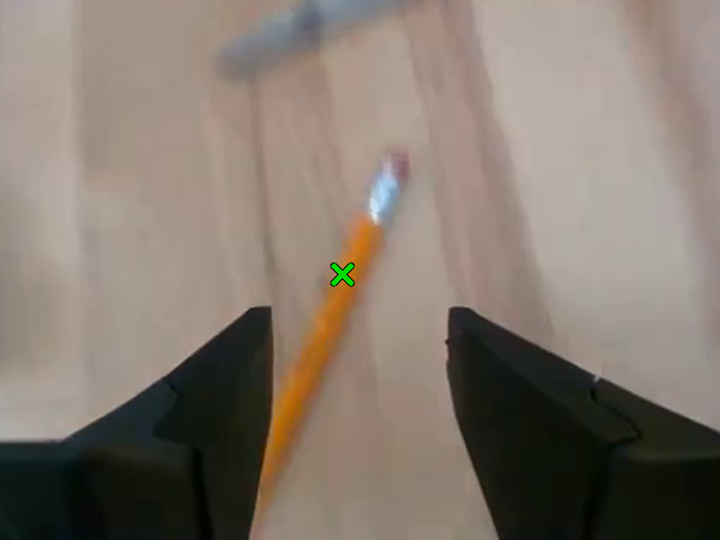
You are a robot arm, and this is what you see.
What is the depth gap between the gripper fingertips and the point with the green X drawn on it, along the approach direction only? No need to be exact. 0.05 metres
